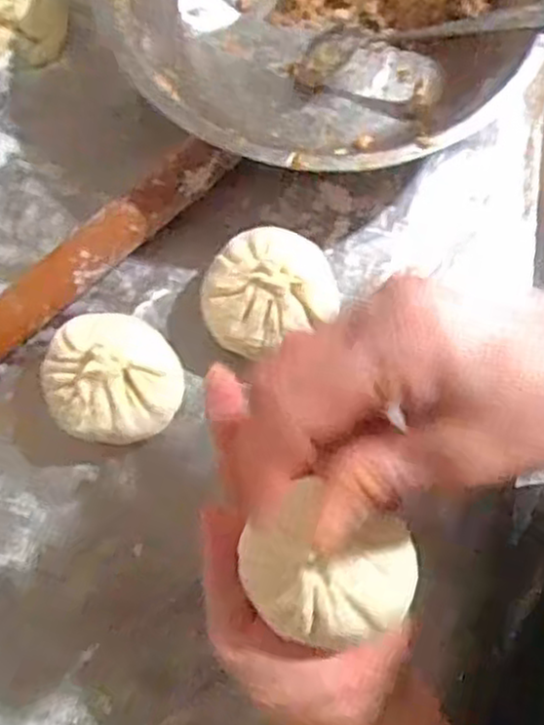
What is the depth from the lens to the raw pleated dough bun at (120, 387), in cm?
38.4
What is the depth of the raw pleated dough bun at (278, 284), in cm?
39.5
